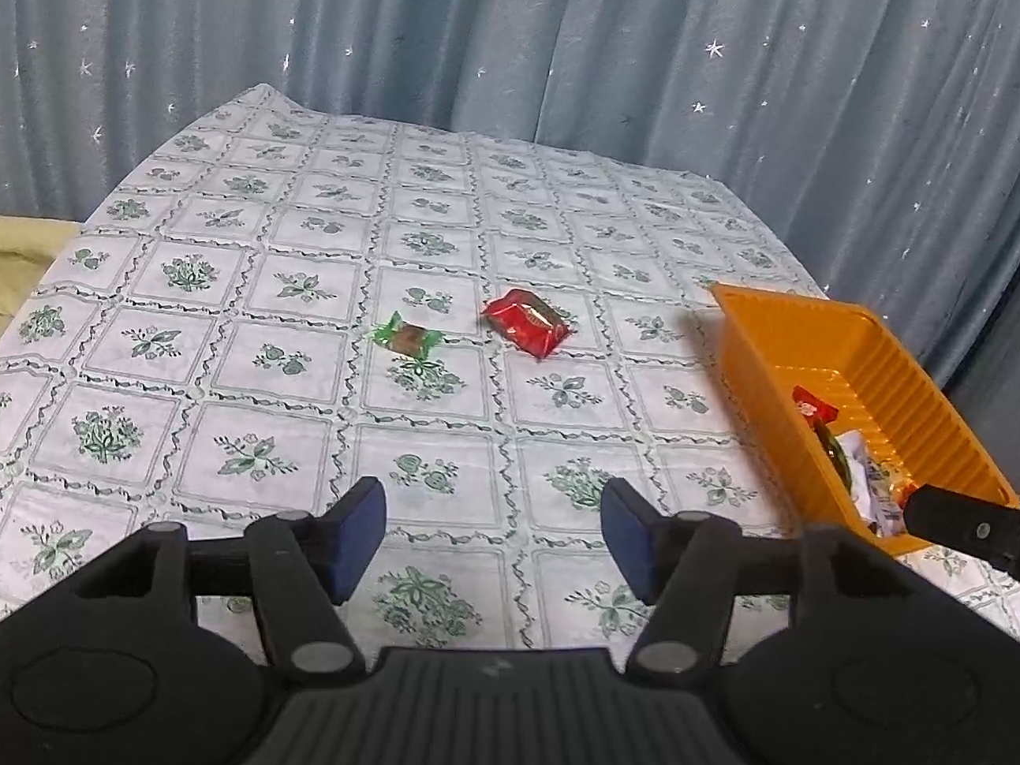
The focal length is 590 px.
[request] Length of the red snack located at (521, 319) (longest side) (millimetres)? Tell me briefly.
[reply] The maximum extent of the red snack located at (521, 319) is roughly 56 millimetres.
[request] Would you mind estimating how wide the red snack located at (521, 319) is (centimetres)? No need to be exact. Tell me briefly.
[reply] The real-world width of the red snack located at (521, 319) is close to 4 centimetres.
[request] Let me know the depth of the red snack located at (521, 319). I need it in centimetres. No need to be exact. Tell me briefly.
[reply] The depth of the red snack located at (521, 319) is 45 centimetres.
